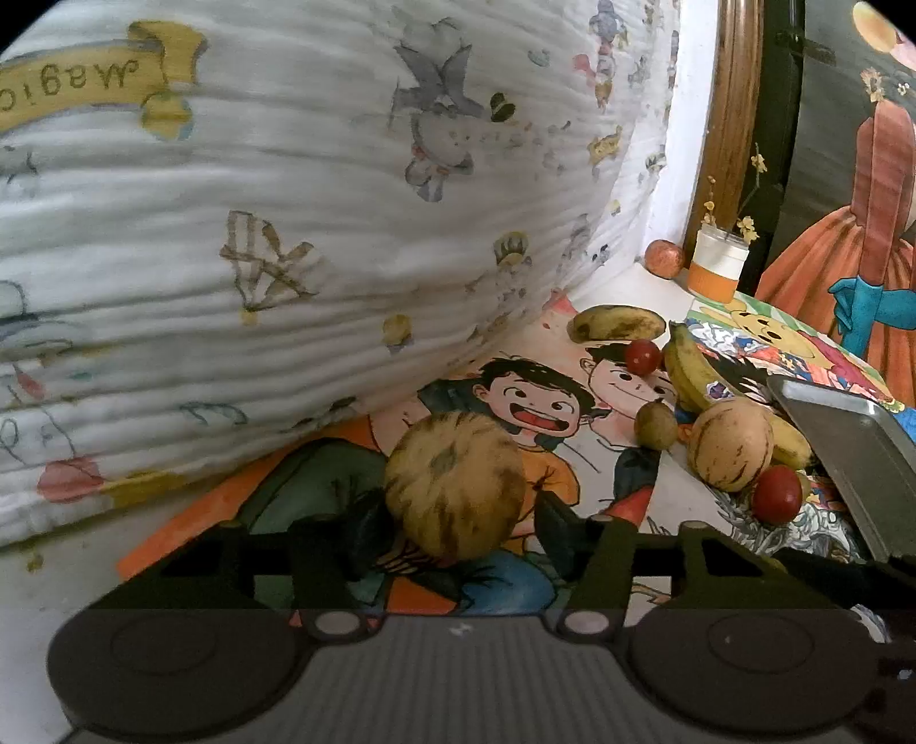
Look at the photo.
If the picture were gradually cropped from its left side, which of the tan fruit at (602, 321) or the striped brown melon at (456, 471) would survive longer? the tan fruit
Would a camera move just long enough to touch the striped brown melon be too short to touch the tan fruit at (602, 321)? yes
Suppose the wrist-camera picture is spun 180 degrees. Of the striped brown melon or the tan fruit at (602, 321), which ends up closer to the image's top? the striped brown melon
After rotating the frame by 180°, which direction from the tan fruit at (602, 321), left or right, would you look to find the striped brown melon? right
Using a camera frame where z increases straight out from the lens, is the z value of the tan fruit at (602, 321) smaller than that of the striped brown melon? no
